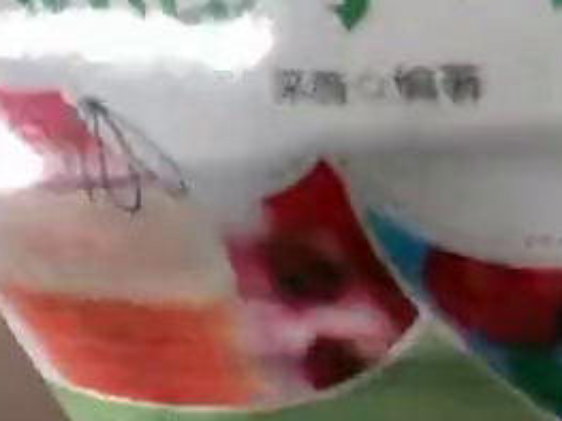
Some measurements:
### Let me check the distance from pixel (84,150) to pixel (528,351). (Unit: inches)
2.5

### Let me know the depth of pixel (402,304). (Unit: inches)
4.2

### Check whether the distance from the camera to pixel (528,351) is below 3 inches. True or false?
False.

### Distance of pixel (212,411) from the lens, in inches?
5.4

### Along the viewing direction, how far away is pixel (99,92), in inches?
4.1

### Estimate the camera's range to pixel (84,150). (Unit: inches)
4.4

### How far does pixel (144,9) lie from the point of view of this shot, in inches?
3.7

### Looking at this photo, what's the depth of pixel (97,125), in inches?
4.2

